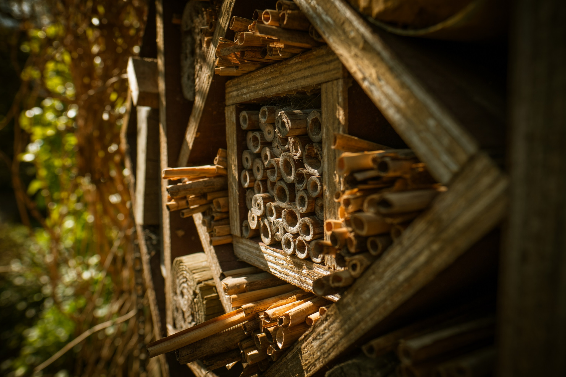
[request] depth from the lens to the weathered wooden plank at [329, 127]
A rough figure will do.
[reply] Looks like 41 centimeters.
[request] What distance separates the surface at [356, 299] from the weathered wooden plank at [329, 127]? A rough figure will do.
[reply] Roughly 16 centimeters.
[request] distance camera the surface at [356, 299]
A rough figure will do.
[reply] The camera is 37 centimeters from the surface at [356, 299].
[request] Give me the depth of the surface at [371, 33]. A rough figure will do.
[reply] It's about 33 centimeters away.
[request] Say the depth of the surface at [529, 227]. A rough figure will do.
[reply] 26 centimeters, roughly.
